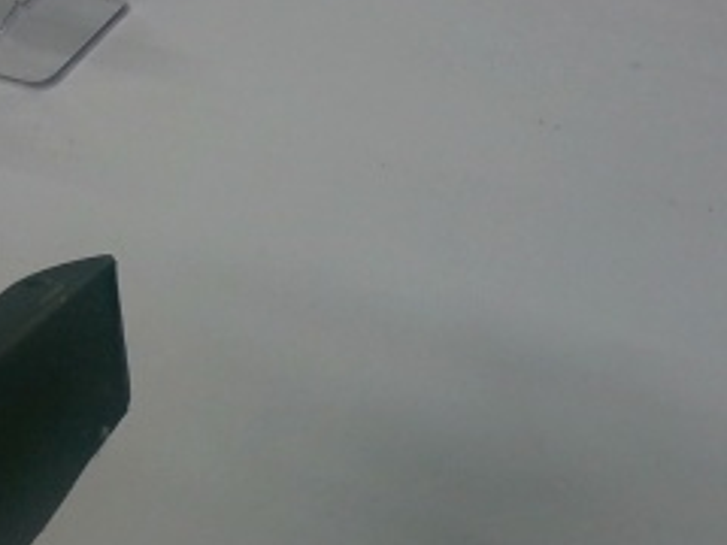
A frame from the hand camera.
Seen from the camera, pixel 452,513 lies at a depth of one hundred fifty-nine millimetres.
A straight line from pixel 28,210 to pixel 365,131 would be one hundred twelve millimetres long.
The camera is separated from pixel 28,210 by two hundred eleven millimetres.
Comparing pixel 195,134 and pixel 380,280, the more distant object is pixel 195,134.
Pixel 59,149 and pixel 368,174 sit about one hundred seven millimetres from each other.
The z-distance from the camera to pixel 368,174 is two hundred eighteen millimetres.
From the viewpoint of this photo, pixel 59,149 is two hundred twenty-six millimetres away.
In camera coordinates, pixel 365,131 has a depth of two hundred twenty-eight millimetres.
